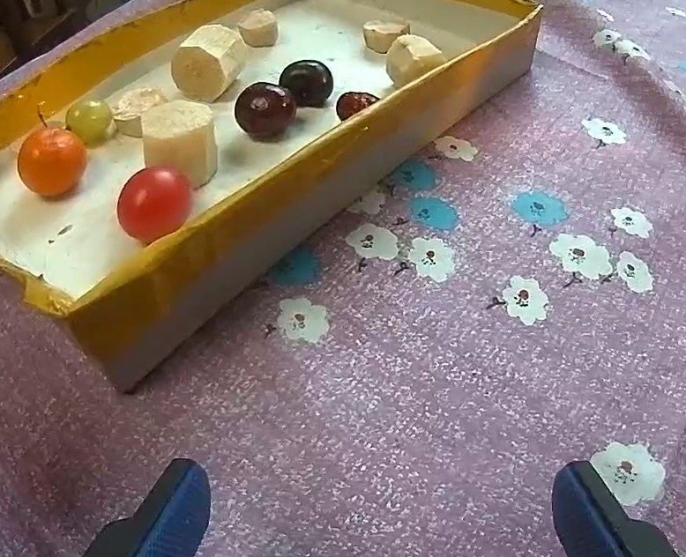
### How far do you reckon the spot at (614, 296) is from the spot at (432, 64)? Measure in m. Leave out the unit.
0.144

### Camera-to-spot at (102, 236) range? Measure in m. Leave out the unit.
0.222

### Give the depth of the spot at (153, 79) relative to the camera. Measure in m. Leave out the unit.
0.306

